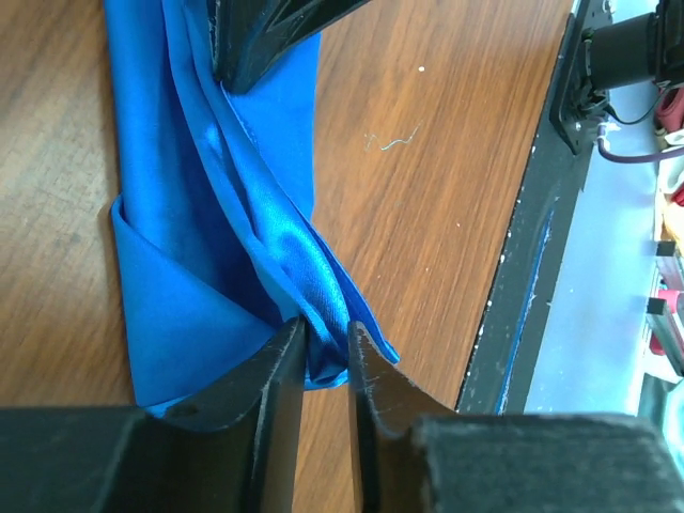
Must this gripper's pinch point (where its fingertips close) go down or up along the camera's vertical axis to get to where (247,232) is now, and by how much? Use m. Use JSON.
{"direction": "up", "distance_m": 0.034}

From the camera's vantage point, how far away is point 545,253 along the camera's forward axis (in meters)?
0.410

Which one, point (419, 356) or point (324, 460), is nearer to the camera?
point (324, 460)

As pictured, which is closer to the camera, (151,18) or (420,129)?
(151,18)

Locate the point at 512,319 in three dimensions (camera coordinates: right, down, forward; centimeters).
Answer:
(14.7, 5.3, 37.3)

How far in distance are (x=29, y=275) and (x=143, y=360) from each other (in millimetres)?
46

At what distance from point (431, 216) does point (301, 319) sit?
0.556 ft

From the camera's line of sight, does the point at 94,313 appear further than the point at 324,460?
No

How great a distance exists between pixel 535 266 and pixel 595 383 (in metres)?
0.257

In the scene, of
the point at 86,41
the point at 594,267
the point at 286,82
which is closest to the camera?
the point at 86,41

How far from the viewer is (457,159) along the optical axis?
0.304 metres

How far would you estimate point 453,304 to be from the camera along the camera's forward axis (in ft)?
1.022

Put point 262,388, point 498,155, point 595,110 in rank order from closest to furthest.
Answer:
point 262,388, point 498,155, point 595,110

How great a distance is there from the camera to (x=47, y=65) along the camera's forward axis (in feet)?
0.445

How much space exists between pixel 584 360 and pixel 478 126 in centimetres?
34.7

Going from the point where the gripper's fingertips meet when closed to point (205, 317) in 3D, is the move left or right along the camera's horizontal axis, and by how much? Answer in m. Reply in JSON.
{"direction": "left", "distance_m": 0.045}

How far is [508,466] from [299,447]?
0.208 meters

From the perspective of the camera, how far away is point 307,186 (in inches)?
7.91

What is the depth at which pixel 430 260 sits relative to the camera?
0.288 m

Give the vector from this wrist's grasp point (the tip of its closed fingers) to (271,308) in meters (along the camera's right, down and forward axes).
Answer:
(-0.023, -0.005, 0.020)

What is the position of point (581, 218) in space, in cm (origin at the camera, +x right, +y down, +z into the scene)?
(26.7, -4.7, 47.4)

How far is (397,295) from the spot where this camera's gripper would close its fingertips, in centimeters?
12.4

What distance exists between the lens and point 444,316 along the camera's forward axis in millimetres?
303

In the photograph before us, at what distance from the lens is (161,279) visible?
0.151 m

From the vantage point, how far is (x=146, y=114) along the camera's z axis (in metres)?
0.151

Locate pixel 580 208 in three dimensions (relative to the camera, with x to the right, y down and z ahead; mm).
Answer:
(263, -58, 469)

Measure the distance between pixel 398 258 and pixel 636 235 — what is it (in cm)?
56.3
